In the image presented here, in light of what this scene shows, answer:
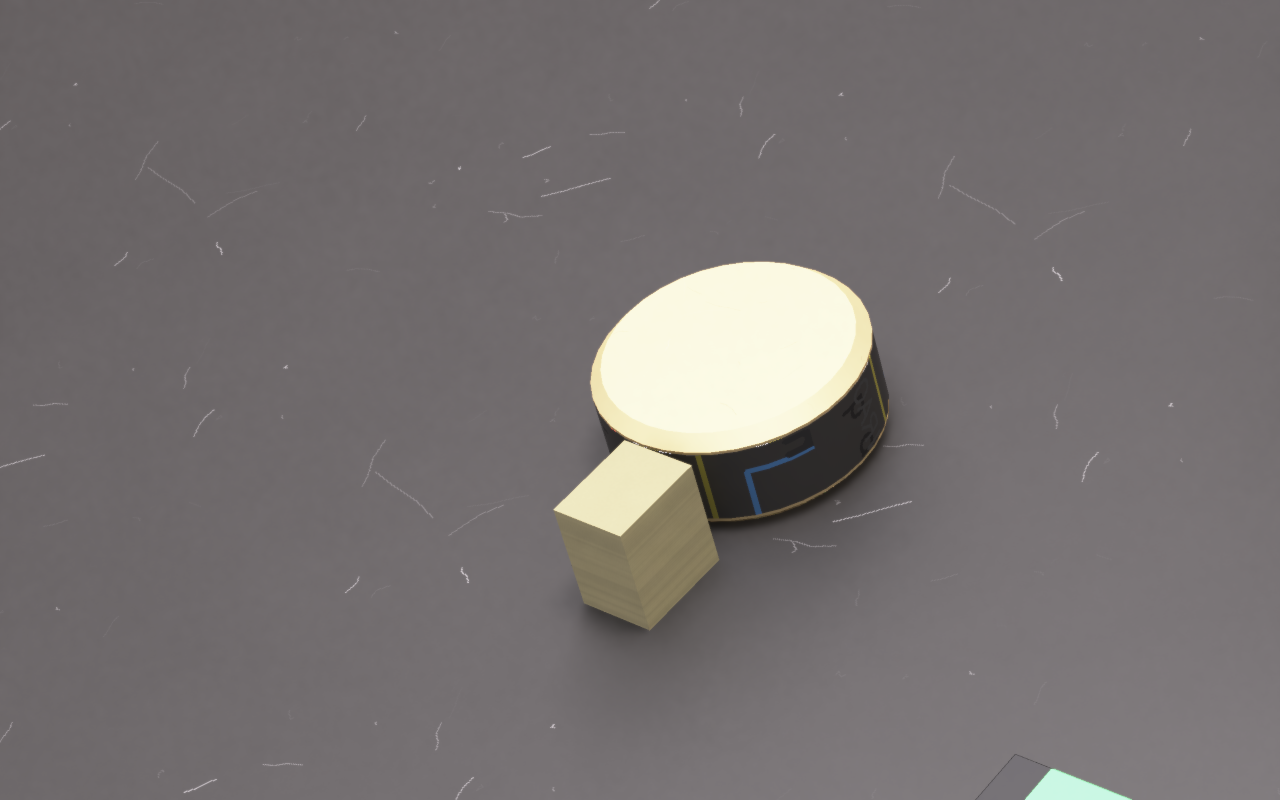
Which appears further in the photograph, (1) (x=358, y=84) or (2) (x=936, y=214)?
(1) (x=358, y=84)

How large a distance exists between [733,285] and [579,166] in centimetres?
14.0

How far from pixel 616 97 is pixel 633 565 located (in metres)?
0.265

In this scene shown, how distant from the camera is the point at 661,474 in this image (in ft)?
3.789

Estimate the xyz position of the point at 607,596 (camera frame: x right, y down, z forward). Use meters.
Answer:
(-0.009, 0.056, 1.166)

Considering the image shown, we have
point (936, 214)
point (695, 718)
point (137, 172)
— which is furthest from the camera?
point (137, 172)

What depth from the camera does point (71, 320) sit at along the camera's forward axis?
134.1cm

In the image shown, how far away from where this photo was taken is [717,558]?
1177mm

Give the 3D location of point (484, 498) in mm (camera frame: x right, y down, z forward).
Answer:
(-47, 30, 1223)

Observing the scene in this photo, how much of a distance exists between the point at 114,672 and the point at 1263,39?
0.421m

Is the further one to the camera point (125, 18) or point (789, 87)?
point (125, 18)

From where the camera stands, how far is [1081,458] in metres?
1.175

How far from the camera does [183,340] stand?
4.327 feet

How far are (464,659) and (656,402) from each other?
9.3 centimetres

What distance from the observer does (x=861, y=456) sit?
118.8 centimetres

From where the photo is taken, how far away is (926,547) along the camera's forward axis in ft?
3.811

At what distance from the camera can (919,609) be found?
1.143 metres
